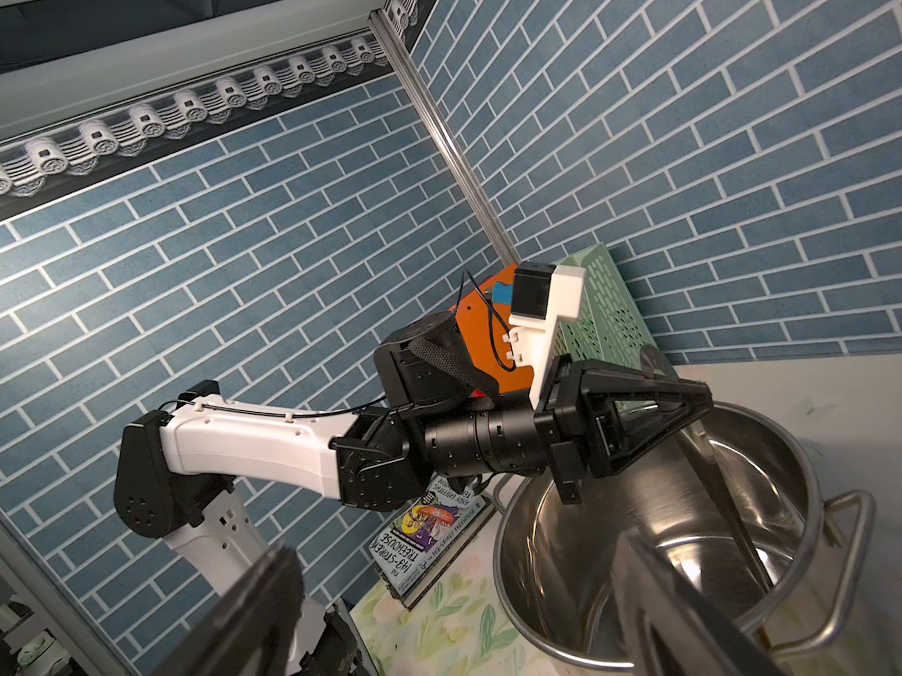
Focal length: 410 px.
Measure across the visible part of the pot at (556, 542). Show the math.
Physical span ≈ 27.0 cm
Edge pixels: (495, 546), (871, 525)
Apparent span = √((871 − 495)² + (546 − 525)²) = 377 px
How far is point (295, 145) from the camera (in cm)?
84.2
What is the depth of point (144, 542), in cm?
68.0
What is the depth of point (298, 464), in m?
0.361
